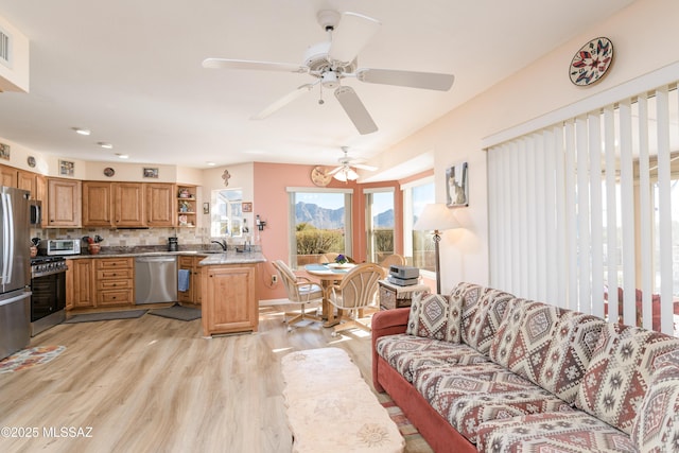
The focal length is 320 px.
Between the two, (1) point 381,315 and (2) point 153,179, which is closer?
(1) point 381,315

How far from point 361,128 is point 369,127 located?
66 mm

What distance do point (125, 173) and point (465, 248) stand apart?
19.4 feet

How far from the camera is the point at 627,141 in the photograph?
186 centimetres

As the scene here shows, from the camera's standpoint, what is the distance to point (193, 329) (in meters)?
4.41

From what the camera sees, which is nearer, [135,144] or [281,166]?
[135,144]

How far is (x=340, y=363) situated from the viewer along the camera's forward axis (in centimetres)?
322

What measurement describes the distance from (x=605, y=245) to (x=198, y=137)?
4.40m

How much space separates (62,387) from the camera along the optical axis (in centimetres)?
280

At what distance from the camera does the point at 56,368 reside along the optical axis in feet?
10.4

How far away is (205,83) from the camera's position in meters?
2.67

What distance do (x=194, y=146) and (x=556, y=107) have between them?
4438mm

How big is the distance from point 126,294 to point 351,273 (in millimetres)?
4243

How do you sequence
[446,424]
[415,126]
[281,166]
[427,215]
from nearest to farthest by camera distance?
[446,424], [427,215], [415,126], [281,166]

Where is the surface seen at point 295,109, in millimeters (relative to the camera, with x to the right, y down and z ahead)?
(-450, -1194, 3312)

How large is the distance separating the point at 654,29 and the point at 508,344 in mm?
1892

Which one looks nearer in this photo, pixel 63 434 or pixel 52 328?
pixel 63 434

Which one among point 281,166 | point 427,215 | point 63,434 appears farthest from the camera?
point 281,166

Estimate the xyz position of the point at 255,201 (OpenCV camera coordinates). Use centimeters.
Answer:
(-152, -46, 583)

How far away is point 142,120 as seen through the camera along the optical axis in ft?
11.7

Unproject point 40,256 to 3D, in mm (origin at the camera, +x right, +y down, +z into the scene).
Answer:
(-4730, 470, 5129)

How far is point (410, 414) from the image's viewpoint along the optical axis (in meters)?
2.14

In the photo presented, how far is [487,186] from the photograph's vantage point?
2.96 meters
